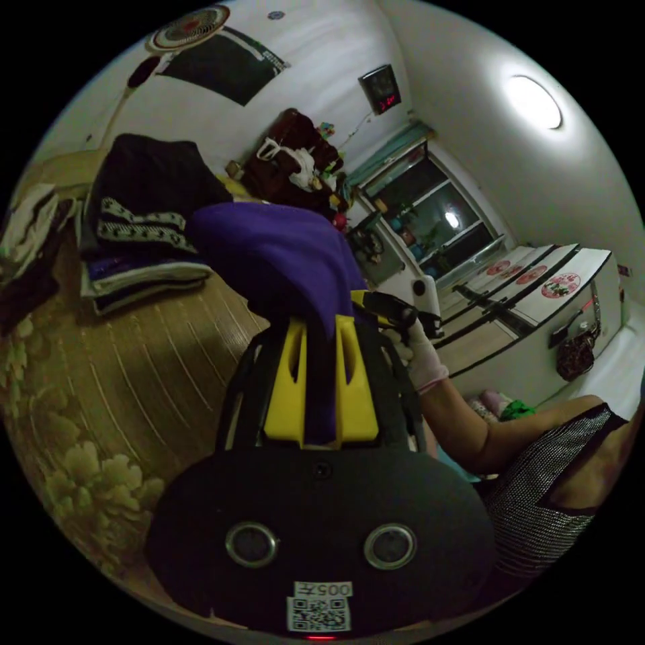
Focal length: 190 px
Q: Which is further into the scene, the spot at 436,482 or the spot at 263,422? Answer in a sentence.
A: Of the two, the spot at 436,482 and the spot at 263,422, the farther is the spot at 263,422.
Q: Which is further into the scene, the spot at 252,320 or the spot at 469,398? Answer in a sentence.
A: Of the two, the spot at 252,320 and the spot at 469,398, the farther is the spot at 469,398.
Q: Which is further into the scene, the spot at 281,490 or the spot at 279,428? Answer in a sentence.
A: Of the two, the spot at 281,490 and the spot at 279,428, the farther is the spot at 279,428.
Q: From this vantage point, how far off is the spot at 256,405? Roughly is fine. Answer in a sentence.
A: From the lens, the spot at 256,405 is about 3 inches away.
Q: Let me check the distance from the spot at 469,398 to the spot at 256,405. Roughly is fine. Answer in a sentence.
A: The real-world distance between the spot at 469,398 and the spot at 256,405 is approximately 71 inches.
